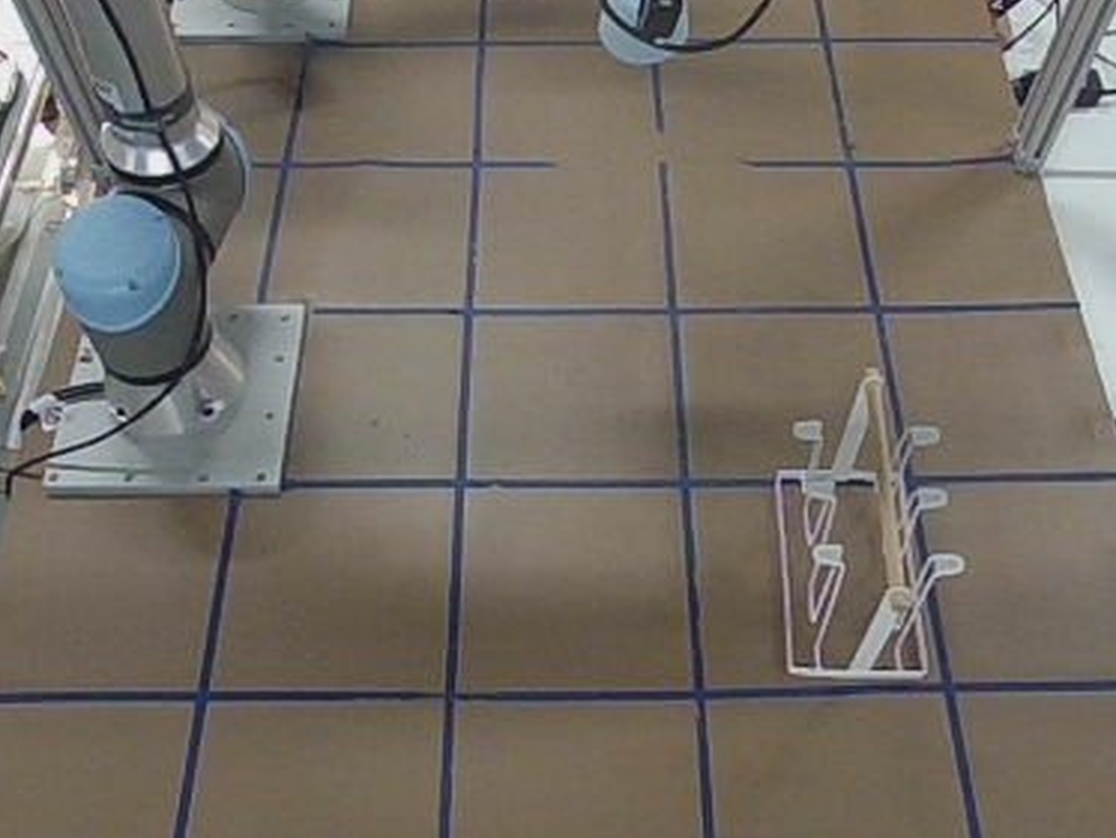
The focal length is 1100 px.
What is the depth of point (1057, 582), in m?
1.12
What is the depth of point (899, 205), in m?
1.39
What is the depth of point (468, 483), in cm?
118.3
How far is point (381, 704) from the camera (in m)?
1.06
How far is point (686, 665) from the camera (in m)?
1.08
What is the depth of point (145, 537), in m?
1.15
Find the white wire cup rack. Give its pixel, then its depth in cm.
(854, 588), 111.7 cm
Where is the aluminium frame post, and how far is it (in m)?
(1075, 64), 1.263 m
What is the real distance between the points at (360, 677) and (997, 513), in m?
0.68
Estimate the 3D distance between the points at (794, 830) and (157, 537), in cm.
70.4
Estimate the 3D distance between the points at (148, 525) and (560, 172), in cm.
67.7
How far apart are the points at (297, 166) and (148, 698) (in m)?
0.73
